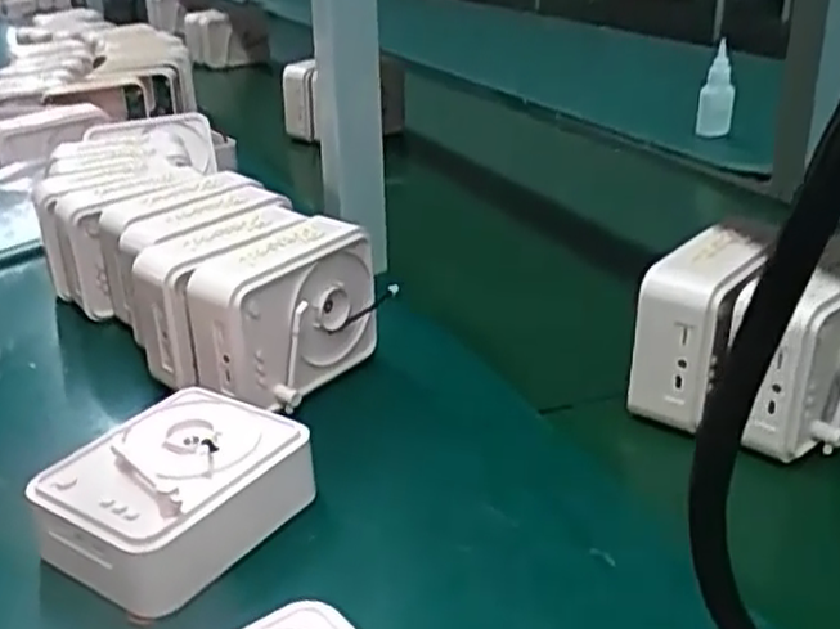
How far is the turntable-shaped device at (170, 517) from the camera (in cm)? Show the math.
Edge pixels: (60, 570), (303, 424)
Actual span ≈ 14.8 cm
Span in the image = √((303 − 60)² + (570 − 424)²) = 283 px
Focal length ≈ 940 px
Distance from the camera = focal length × actual span / span in the image = 940 × 14.8 / 283 = 49.2 cm
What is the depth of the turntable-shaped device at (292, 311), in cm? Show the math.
Edge pixels: (188, 315), (376, 315)
Actual span ≈ 12.2 cm
Span in the image = 376 − 188 = 188 px
Distance from the camera = focal length × actual span / span in the image = 940 × 12.2 / 188 = 61.0 cm
